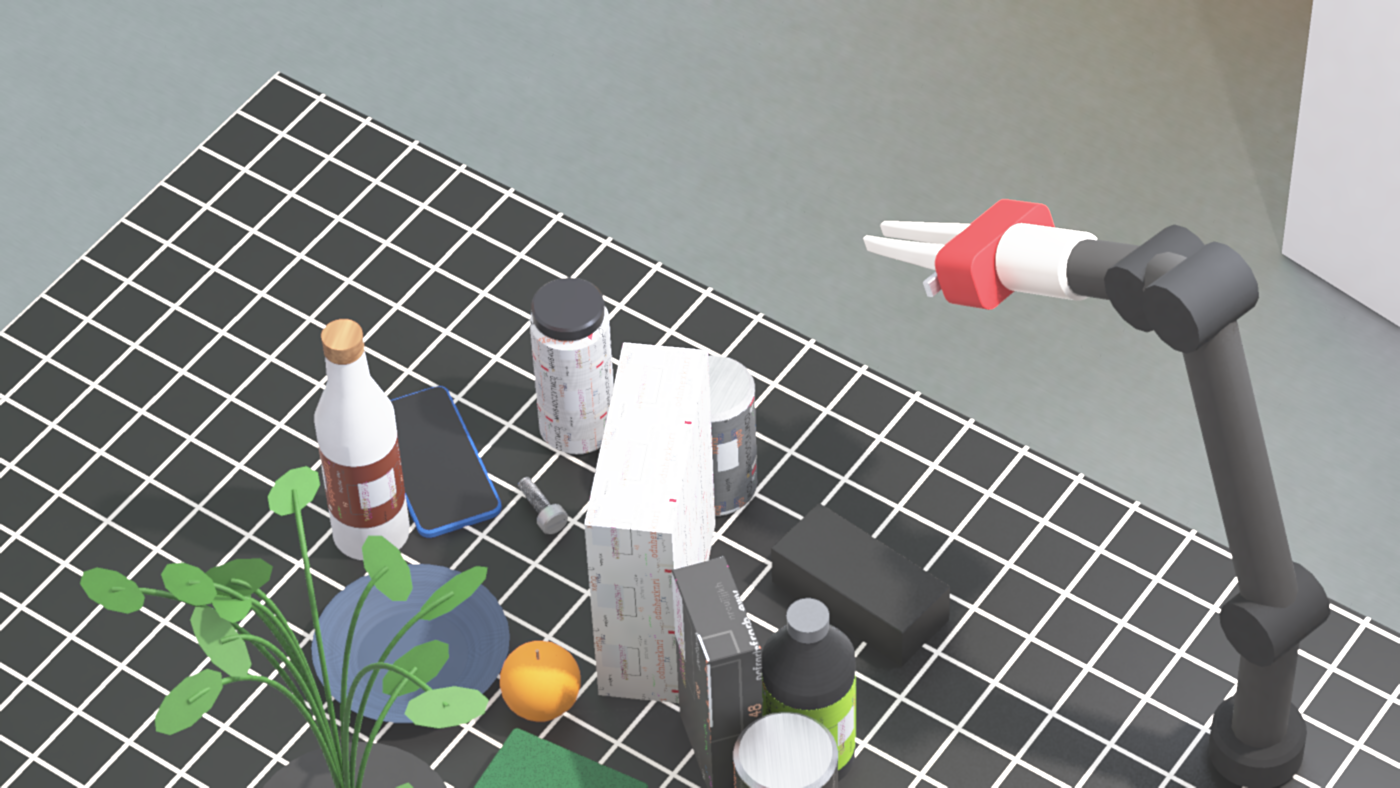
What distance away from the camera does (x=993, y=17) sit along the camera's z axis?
4.58m

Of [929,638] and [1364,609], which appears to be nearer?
[929,638]

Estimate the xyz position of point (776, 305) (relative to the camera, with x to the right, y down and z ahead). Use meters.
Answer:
(0.084, -0.097, 4.298)

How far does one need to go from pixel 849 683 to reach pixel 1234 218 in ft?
5.54

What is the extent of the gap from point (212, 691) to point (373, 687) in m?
0.47

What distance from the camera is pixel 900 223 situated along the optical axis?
289.6cm

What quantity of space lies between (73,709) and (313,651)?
7.31 inches

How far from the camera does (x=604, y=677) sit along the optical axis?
9.562ft

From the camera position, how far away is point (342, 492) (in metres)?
2.96

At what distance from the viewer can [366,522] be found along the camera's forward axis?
2.99 m

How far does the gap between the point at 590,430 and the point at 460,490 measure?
0.11m

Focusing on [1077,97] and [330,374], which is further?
[1077,97]

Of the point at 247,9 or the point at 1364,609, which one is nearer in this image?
the point at 1364,609

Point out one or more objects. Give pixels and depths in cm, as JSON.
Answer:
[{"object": "bolt", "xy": [546, 511], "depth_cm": 302.1}, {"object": "box", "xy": [648, 515], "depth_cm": 277.9}]

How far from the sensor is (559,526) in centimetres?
303.1

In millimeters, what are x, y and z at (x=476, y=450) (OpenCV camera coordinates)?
(-177, 45, 3084)

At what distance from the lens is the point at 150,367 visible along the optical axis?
10.364 ft

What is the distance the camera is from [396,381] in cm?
314.2
